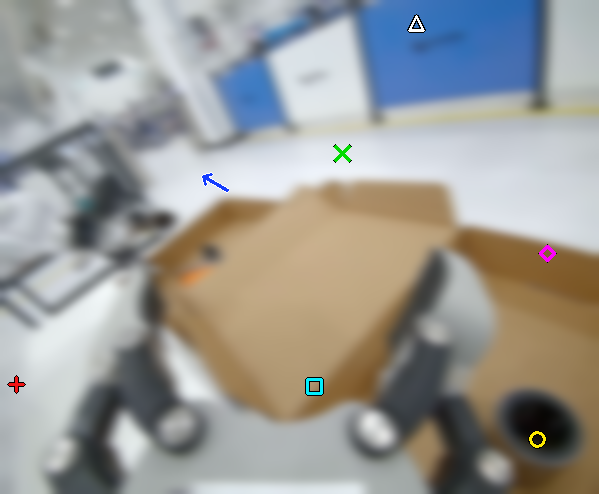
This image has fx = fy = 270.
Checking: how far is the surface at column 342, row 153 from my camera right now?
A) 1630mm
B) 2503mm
B
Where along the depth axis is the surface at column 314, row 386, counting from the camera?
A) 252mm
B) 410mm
A
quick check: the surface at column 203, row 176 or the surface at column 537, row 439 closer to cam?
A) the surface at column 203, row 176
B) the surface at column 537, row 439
B
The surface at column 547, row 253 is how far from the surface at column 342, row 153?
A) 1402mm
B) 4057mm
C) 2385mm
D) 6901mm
C
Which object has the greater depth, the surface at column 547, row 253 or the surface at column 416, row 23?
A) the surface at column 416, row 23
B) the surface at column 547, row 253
A
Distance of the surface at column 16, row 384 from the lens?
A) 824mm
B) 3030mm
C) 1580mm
C
